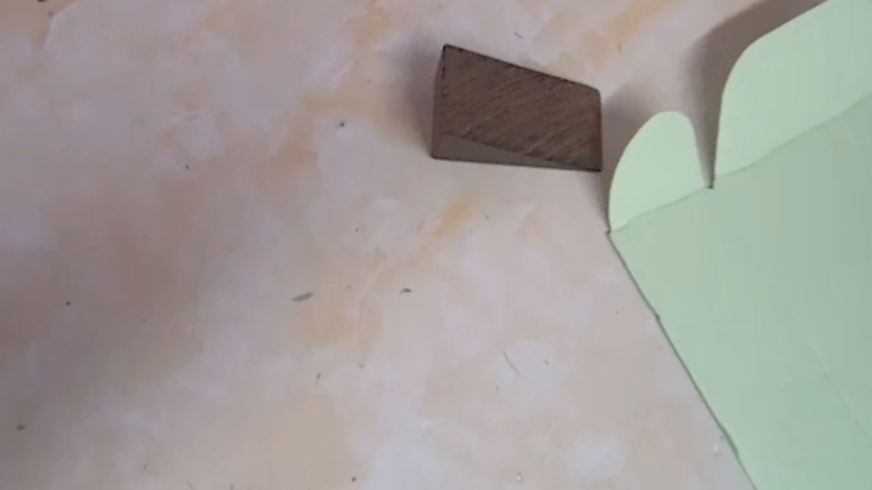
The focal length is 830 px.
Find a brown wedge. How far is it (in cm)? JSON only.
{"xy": [516, 126], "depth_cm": 27.5}
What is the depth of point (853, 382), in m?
0.271
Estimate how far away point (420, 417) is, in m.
0.261
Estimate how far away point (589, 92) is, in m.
0.292
